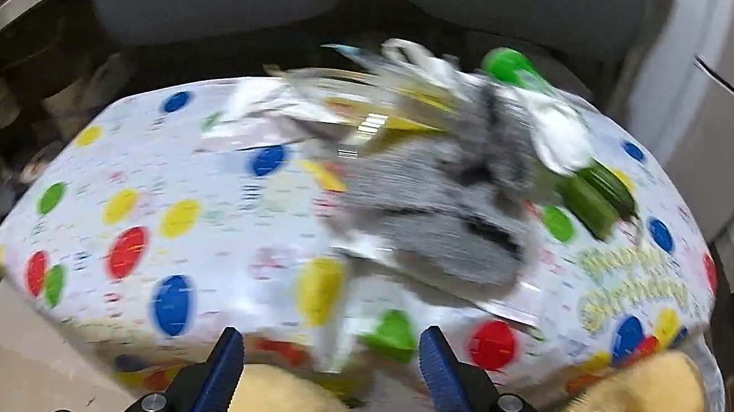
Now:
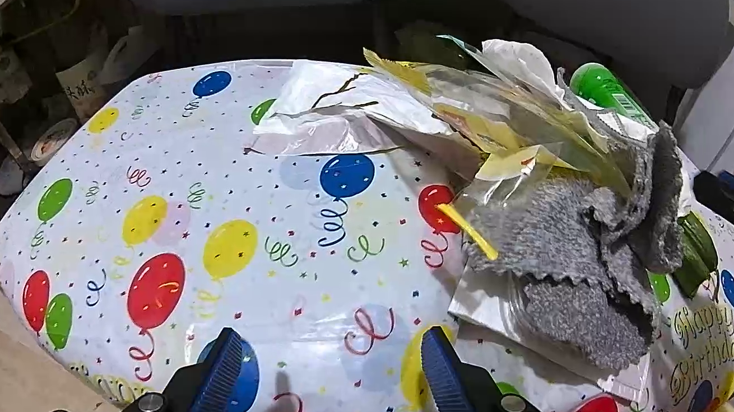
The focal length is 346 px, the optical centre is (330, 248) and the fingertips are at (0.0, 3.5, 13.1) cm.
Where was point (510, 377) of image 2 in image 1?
[396, 302]
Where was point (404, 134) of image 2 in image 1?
[314, 126]
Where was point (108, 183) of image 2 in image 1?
[93, 183]
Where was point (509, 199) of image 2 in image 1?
[368, 156]
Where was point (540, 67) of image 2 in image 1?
[417, 56]
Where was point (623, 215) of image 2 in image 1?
[466, 153]
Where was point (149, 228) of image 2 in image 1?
[123, 211]
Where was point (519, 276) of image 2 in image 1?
[376, 210]
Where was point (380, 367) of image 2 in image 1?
[281, 290]
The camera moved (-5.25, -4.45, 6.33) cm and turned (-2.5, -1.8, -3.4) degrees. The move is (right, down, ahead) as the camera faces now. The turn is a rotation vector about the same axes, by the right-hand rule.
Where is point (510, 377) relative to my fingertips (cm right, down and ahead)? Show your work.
Match in image 1: (396, 302)
Lens distortion: too large to triangulate
Depth: about 16.9 cm
Right of the camera: about 10.3 cm
Down from the camera: about 7.4 cm
Offset = (right, down, depth) - fingertips = (10.3, 7.4, 16.9) - (0.0, 3.5, 13.1) = (10.3, 3.9, 3.8) cm
Is that point where the fingertips would close? no
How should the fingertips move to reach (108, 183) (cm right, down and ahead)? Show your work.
Match in image 1: (93, 183)
Lens distortion: too large to triangulate
Depth: about 25.7 cm
Right of the camera: about -19.6 cm
Down from the camera: about -5.7 cm
Offset = (right, down, depth) - fingertips = (-19.6, -5.7, 25.7) - (0.0, 3.5, 13.1) = (-19.6, -9.2, 12.6) cm
Is that point where the fingertips would close? no
